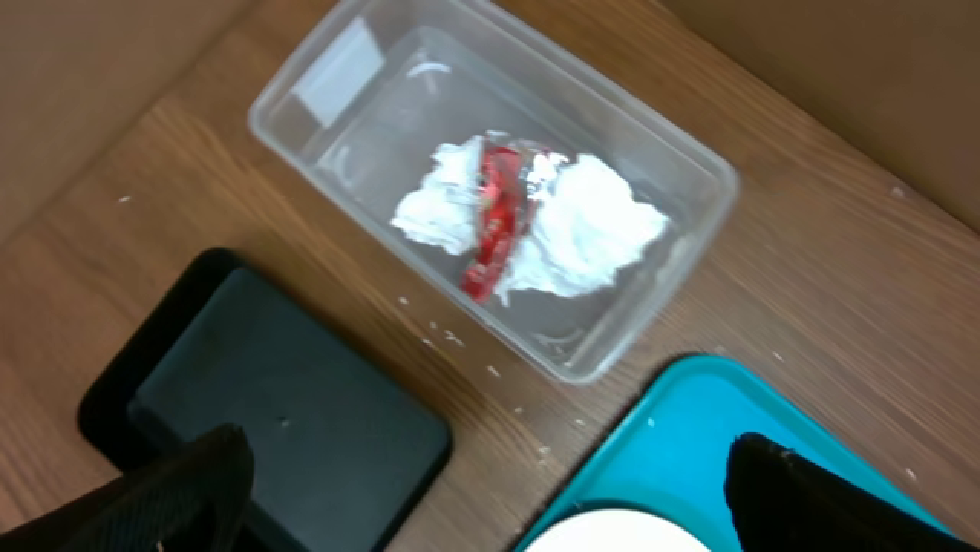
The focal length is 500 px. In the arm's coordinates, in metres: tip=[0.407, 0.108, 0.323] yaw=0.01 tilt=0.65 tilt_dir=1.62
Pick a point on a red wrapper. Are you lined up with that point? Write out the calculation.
Red wrapper: at (492, 227)
Where the gripper would land if lowered straight down: (502, 394)
Offset right in the image ≈ -0.008 m
Offset up in the image ≈ 0.130 m
Image right, in the arm's axes = (cos(yaw), sin(yaw)) = (cos(0.01), sin(0.01)) = (1.000, 0.010)
Image up, in the arm's axes = (-sin(yaw), cos(yaw)) = (-0.010, 1.000)
Move = offset right × image right + offset up × image up = -0.008 × (1.000, 0.010) + 0.130 × (-0.010, 1.000) = (-0.009, 0.130) m
New position = tip + move = (0.407, 0.108) + (-0.009, 0.130) = (0.398, 0.238) m
Length of the move = √((-0.009)² + 0.130²) = 0.130 m
Lined up (within 0.02 m)? 0.130 ≥ 0.02, so no
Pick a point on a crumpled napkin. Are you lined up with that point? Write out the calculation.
Crumpled napkin: at (597, 230)
Where the gripper would land if lowered straight down: (502, 394)
Offset right in the image ≈ 0.079 m
Offset up in the image ≈ 0.135 m
Image right, in the arm's axes = (cos(yaw), sin(yaw)) = (cos(0.01), sin(0.01)) = (1.000, 0.010)
Image up, in the arm's axes = (-sin(yaw), cos(yaw)) = (-0.010, 1.000)
Move = offset right × image right + offset up × image up = 0.079 × (1.000, 0.010) + 0.135 × (-0.010, 1.000) = (0.078, 0.136) m
New position = tip + move = (0.407, 0.108) + (0.078, 0.136) = (0.485, 0.244) m
Length of the move = √(0.078² + 0.136²) = 0.157 m
Lined up (within 0.02 m)? 0.157 ≥ 0.02, so no
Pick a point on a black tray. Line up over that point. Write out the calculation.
Black tray: at (261, 399)
Where the gripper would land if lowered straight down: (502, 394)
Offset right in the image ≈ -0.209 m
Offset up in the image ≈ -0.006 m
Image right, in the arm's axes = (cos(yaw), sin(yaw)) = (cos(0.01), sin(0.01)) = (1.000, 0.010)
Image up, in the arm's axes = (-sin(yaw), cos(yaw)) = (-0.010, 1.000)
Move = offset right × image right + offset up × image up = -0.209 × (1.000, 0.010) + (-0.006) × (-0.010, 1.000) = (-0.209, -0.008) m
New position = tip + move = (0.407, 0.108) + (-0.209, -0.008) = (0.198, 0.100) m
Length of the move = √((-0.209)² + (-0.008)²) = 0.209 m
Lined up to begin with (within 0.02 m)? 0.209 ≥ 0.02, so no
